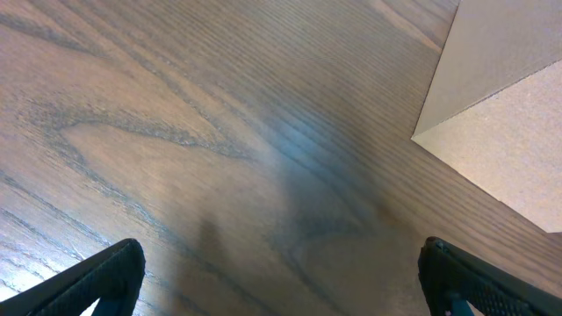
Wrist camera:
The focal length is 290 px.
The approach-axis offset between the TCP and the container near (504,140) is 0.090 meters.
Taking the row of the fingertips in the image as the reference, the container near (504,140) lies above it.
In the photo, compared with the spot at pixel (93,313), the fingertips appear higher.
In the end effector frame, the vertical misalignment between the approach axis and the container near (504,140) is 0.009 meters up.
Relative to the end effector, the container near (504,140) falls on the right.
